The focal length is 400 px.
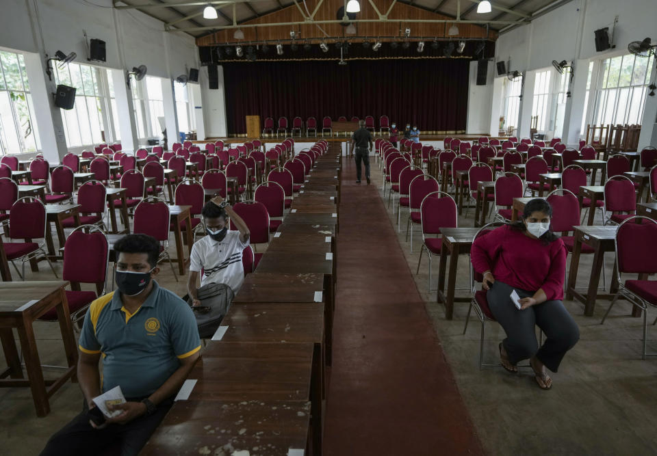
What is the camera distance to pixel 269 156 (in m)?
11.9

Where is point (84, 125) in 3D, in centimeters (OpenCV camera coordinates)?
(-882, -371, 1461)

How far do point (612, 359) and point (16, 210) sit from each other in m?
6.21

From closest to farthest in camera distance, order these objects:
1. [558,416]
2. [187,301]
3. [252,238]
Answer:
[558,416]
[187,301]
[252,238]

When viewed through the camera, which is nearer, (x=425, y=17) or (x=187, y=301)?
(x=187, y=301)

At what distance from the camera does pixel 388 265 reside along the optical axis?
17.4 ft

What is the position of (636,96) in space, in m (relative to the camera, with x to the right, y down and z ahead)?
(9.53, -4.08, 12.49)

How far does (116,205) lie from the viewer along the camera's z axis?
6.52m

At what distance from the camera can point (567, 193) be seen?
4.80 metres

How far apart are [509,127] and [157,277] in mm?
21081

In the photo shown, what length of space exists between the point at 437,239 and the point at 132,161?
8.17 metres

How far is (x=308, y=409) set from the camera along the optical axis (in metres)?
1.59

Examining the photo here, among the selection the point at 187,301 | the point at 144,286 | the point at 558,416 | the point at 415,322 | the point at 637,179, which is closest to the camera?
the point at 144,286

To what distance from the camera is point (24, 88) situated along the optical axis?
1201 centimetres

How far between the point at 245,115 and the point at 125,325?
69.6ft

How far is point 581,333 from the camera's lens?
143 inches

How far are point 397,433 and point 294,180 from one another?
6.58 m

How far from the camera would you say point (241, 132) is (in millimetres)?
22156

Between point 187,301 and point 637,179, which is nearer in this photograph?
point 187,301

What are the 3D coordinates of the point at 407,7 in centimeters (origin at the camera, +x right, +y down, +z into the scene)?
(372, -1038, 1903)

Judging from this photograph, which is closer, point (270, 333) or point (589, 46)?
point (270, 333)

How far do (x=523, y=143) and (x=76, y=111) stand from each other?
50.0ft

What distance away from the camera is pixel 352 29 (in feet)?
49.9
